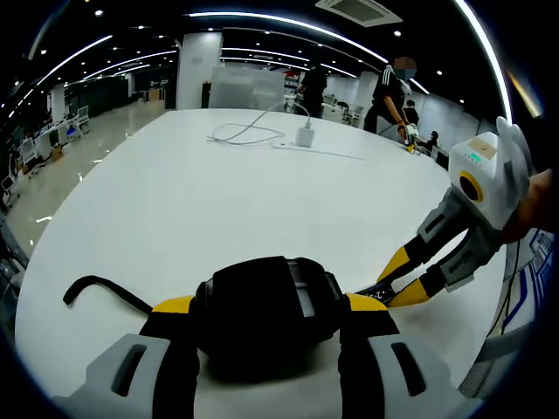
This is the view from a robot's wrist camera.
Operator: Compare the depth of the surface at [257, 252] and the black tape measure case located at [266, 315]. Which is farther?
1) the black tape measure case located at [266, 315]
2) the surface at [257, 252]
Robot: 2
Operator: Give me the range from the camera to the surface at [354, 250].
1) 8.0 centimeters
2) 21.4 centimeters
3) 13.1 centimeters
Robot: 2
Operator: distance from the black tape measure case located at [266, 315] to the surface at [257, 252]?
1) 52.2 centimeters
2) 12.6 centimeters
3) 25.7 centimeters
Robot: 2
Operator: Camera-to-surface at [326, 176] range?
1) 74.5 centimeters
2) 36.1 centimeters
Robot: 2
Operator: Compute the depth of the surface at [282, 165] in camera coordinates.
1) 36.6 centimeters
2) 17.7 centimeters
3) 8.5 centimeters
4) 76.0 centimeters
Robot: 1
